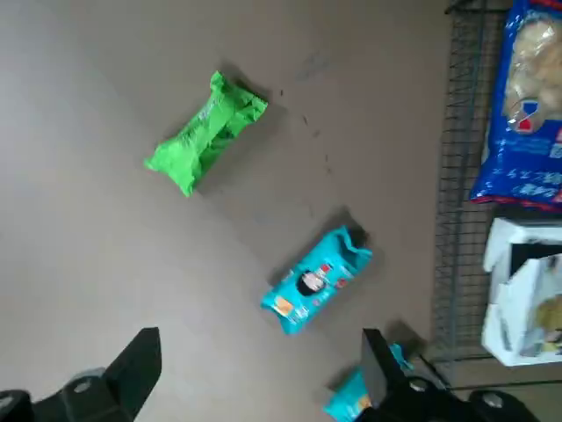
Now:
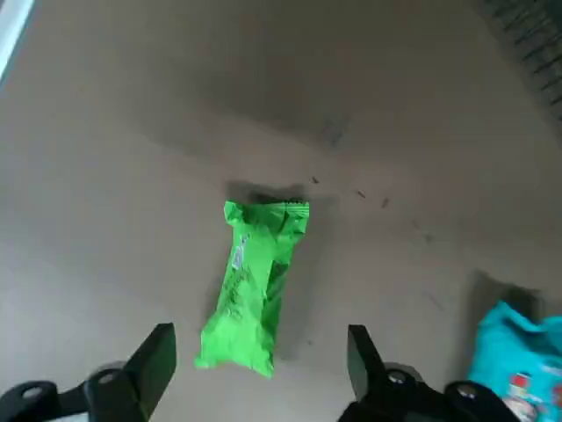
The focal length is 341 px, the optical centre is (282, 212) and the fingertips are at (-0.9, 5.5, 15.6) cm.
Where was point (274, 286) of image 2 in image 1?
[219, 142]
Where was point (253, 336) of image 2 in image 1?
[189, 163]
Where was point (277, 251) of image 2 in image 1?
[231, 121]
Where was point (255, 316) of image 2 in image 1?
[197, 152]
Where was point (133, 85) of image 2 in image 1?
out of view
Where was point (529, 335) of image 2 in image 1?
[347, 251]
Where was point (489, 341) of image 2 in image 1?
[323, 242]
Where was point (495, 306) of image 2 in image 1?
[339, 227]
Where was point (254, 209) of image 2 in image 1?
[231, 87]
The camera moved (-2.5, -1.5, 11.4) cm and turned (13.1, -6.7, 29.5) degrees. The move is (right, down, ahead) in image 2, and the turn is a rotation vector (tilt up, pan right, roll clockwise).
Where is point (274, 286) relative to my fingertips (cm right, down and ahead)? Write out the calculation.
Same point in image 1: (219, 142)
Lens distortion: small
With the camera's turn undone = (219, 142) rotated by (-13.1, 6.7, -29.5) degrees = (252, 247)
Disparity in y = 247 − 286 = -39 px
Pixels from centre = 247 − 212 = 35 px
Depth = (focal length × move down − pixels from centre × move ahead) / disparity = (341 × (-1.5) − 35 × 11.4) / (-39) = (-511.5 − 399) / (-39) = -910.5 / (-39) = 23.3 cm
Right of the camera = (x − centre x) × depth / focal length = (274 − 282) × 23.3 / 341 = -0.5 cm
Down from the camera = (y − centre y) × depth / focal length = (286 − 212) × 23.3 / 341 = 5.1 cm
From the fingertips = (right, down, depth) − fingertips = (-0.5, 5.1, 23.3) − (-0.9, 5.5, 15.6) = (0.4, -0.4, 7.7) cm
Is that point where the fingertips would close? no
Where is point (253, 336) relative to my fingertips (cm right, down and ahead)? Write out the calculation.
Same point in image 1: (189, 163)
Lens distortion: small
With the camera's turn undone = (189, 163) rotated by (-13.1, 6.7, -29.5) degrees = (236, 280)
Disparity in y = 280 − 336 = -56 px
Pixels from centre = 280 − 212 = 68 px
Depth = (focal length × move down − pixels from centre × move ahead) / disparity = (341 × (-1.5) − 68 × 11.4) / (-56) = (-511.5 − 775.2) / (-56) = -1286.7 / (-56) = 23.0 cm
Right of the camera = (x − centre x) × depth / focal length = (253 − 282) × 23.0 / 341 = -2.0 cm
Down from the camera = (y − centre y) × depth / focal length = (336 − 212) × 23.0 / 341 = 8.4 cm
From the fingertips = (right, down, depth) − fingertips = (-2.0, 8.4, 23.0) − (-0.9, 5.5, 15.6) = (-1.1, 2.9, 7.4) cm
Is that point where the fingertips would close? no
